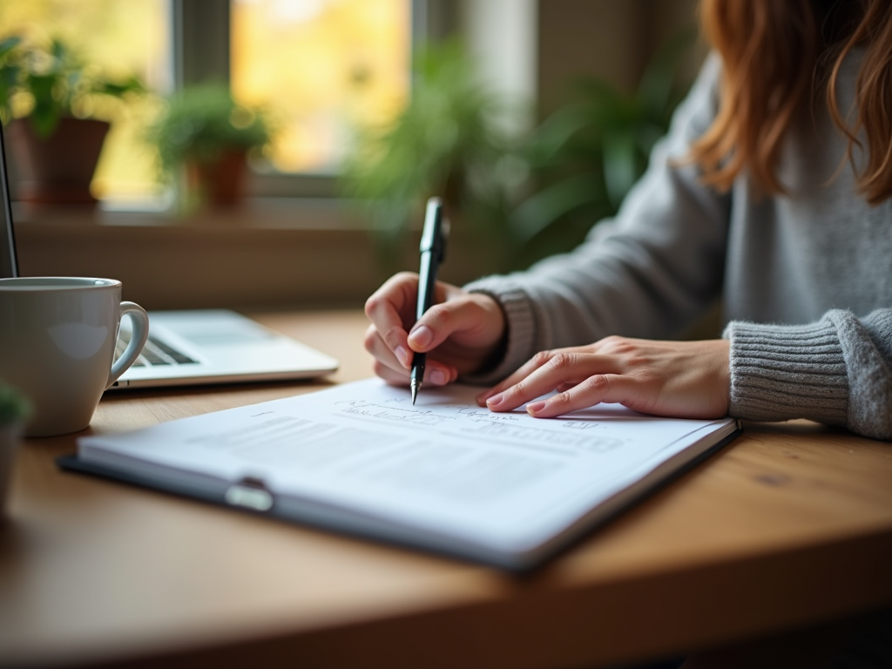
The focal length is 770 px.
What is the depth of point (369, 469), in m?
0.444
